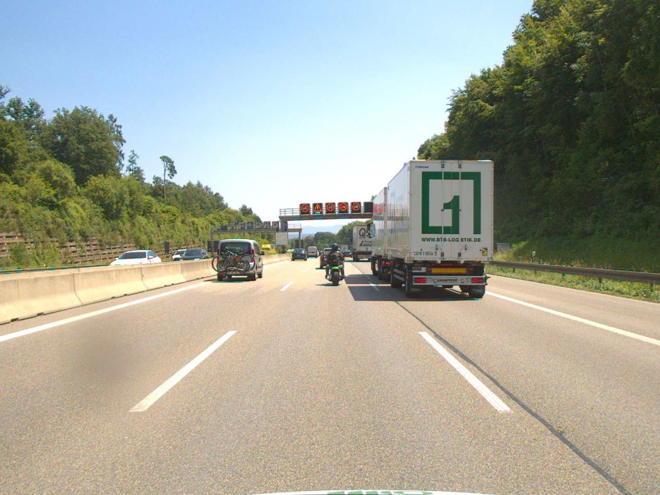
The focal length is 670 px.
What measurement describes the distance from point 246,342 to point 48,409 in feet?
15.0

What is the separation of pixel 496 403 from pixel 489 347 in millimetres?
3890

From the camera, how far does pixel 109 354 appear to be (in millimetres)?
9607

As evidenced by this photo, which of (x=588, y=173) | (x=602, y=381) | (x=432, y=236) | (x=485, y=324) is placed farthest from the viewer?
(x=588, y=173)

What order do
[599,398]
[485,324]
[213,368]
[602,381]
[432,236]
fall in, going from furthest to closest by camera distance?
1. [432,236]
2. [485,324]
3. [213,368]
4. [602,381]
5. [599,398]

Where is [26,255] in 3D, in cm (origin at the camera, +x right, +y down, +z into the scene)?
(-2885, 76, 6405)

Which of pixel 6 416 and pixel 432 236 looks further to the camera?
pixel 432 236

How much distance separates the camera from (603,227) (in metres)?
37.2

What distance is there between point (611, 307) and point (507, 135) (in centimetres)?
5577

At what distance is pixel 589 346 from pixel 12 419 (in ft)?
26.7

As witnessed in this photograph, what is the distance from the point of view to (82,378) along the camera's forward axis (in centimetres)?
792

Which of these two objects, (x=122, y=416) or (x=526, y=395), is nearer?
(x=122, y=416)

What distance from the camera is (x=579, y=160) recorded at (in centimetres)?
4700

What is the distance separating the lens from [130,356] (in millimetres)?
9400

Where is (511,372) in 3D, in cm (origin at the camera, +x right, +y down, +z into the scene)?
(230, 151, 841)

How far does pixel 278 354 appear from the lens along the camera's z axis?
965 centimetres

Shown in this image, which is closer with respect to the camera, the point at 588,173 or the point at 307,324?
the point at 307,324

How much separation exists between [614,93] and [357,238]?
34.1 m

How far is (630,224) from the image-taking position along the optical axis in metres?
33.8

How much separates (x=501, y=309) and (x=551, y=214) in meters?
35.5

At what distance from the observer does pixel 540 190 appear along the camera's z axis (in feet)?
194

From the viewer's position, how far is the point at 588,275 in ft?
87.8

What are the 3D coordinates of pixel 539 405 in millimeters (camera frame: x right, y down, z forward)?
(2073, 1491, 6543)
